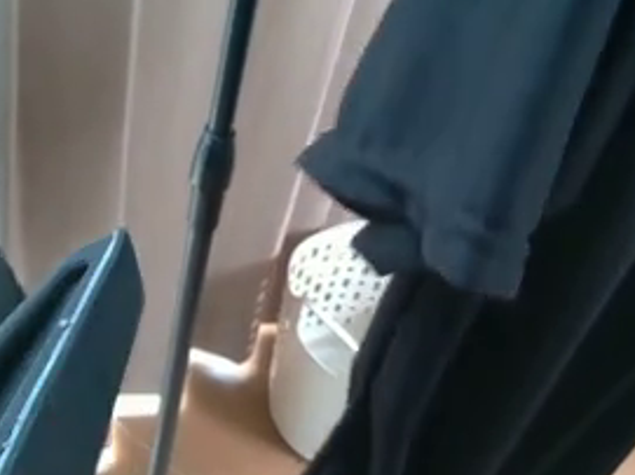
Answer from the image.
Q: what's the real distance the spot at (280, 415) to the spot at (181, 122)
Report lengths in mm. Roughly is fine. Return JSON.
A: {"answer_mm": 629}
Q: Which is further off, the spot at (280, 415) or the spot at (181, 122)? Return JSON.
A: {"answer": "spot at (280, 415)"}
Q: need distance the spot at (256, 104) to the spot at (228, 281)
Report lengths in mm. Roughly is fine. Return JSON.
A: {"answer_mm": 351}
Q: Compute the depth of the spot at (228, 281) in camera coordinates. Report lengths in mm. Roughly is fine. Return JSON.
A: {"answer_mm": 1258}
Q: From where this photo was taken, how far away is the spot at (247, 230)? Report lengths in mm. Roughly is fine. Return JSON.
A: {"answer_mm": 1199}
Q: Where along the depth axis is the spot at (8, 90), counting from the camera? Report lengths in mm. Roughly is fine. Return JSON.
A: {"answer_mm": 653}
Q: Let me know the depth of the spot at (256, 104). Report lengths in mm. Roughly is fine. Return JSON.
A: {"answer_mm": 1019}
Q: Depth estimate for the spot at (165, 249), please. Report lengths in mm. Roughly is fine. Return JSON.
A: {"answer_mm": 1065}
